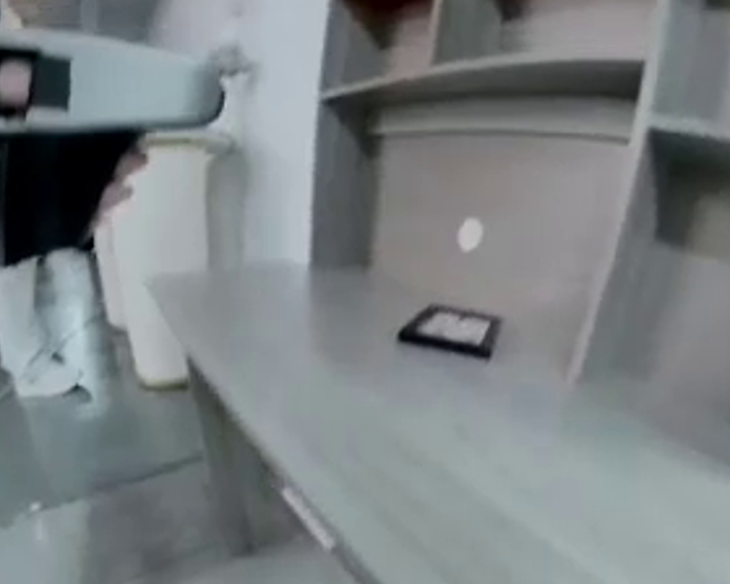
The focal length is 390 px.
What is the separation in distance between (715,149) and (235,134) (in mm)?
1609

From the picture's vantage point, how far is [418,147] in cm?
77.4

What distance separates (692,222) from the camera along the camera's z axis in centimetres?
38.9

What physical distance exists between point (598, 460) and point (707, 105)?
1.445 ft

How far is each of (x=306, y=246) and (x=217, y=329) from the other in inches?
28.45

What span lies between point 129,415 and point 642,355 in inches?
47.92

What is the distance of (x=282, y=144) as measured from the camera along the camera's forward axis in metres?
1.262

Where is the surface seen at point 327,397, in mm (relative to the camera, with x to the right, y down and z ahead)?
(-34, 88, 329)

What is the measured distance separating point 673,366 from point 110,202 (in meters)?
0.565

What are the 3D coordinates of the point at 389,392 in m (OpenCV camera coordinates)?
(0.021, 0.088, 0.344)

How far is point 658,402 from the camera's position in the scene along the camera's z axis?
0.353 m

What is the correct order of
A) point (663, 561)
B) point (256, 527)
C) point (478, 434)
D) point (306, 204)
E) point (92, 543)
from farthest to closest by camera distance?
1. point (306, 204)
2. point (256, 527)
3. point (92, 543)
4. point (478, 434)
5. point (663, 561)

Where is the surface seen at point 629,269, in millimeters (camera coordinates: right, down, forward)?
(292, -41, 394)

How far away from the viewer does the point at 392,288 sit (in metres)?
0.754

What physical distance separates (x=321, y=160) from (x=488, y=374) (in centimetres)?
61.2

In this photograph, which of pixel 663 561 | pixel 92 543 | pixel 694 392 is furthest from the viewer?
pixel 92 543

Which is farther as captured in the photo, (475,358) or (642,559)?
(475,358)

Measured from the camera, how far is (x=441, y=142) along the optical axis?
2.383ft

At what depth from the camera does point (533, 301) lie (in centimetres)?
58.8

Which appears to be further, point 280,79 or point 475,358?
point 280,79

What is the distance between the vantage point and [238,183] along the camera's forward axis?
1.595 metres

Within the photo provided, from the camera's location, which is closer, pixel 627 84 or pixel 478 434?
pixel 478 434

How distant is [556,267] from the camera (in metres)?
0.553
